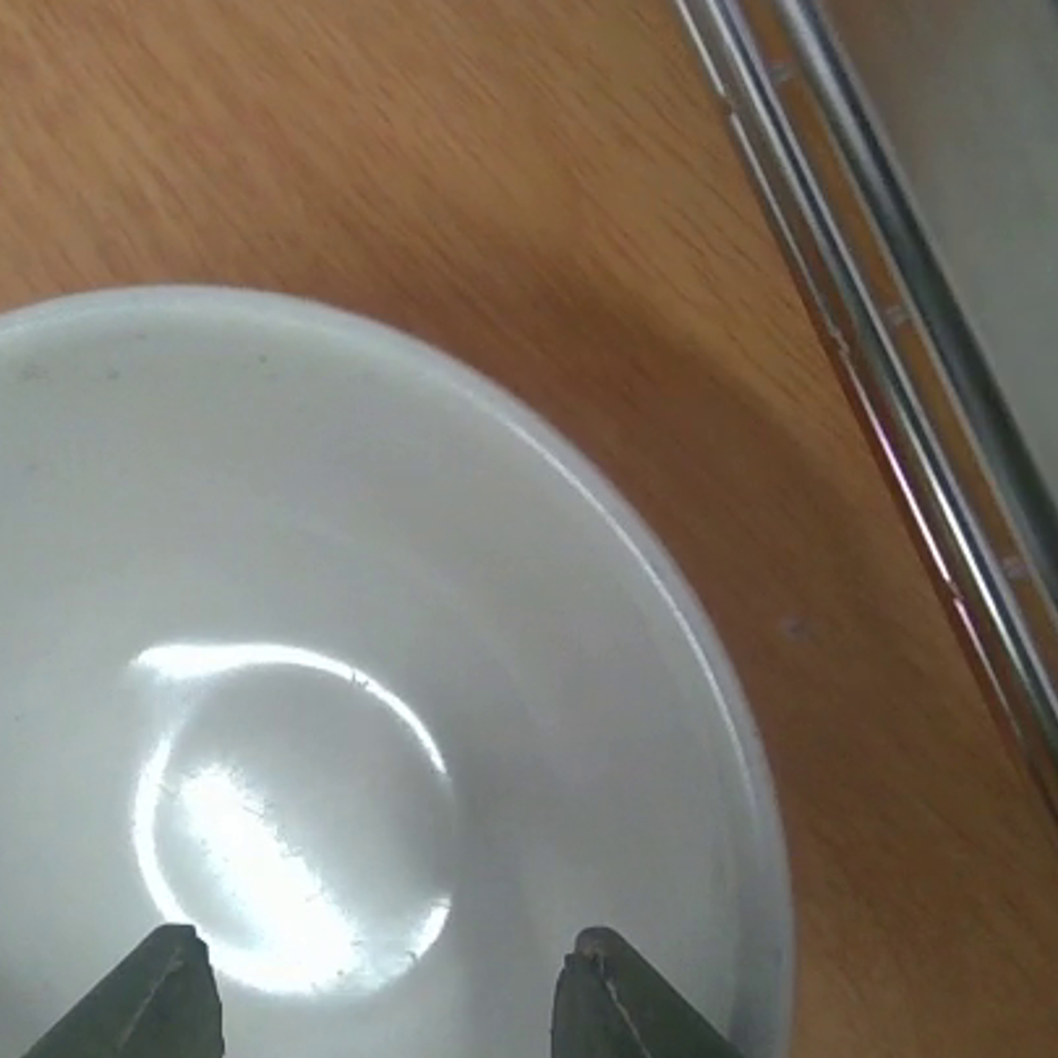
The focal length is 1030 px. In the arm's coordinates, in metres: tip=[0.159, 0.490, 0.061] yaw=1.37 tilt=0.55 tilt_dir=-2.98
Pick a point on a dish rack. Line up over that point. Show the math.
Dish rack: at (978, 171)
Where the gripper would land: (461, 886)
Error right in the picture ≈ 0.067 m
Error up in the picture ≈ 0.092 m
Picture right, in the arm's axes = (cos(yaw), sin(yaw)) = (cos(1.37), sin(1.37)) = (0.199, 0.980)
Picture up, in the arm's axes = (-sin(yaw), cos(yaw)) = (-0.980, 0.199)
Move = error right × picture right + error up × picture up = 0.067 × (0.199, 0.980) + 0.092 × (-0.980, 0.199) = (-0.077, 0.084) m
Goal = tip + move = (0.159, 0.490) + (-0.077, 0.084) = (0.082, 0.574) m
Distance to move = √((-0.077)² + 0.084²) = 0.114 m
Lined up already (within 0.02 m)? 0.114 ≥ 0.02, so no
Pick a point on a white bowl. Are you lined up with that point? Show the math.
White bowl: at (165, 602)
Where the gripper would land: (461, 886)
Error right in the picture ≈ -0.039 m
Error up in the picture ≈ 0.039 m
Picture right, in the arm's axes = (cos(yaw), sin(yaw)) = (cos(1.37), sin(1.37)) = (0.199, 0.980)
Picture up, in the arm's axes = (-sin(yaw), cos(yaw)) = (-0.980, 0.199)
Move = error right × picture right + error up × picture up = -0.039 × (0.199, 0.980) + 0.039 × (-0.980, 0.199) = (-0.046, -0.030) m
Goal = tip + move = (0.159, 0.490) + (-0.046, -0.030) = (0.113, 0.460) m
Distance to move = √((-0.046)² + (-0.030)²) = 0.055 m
Lined up (within 0.02 m)? 0.055 ≥ 0.02, so no
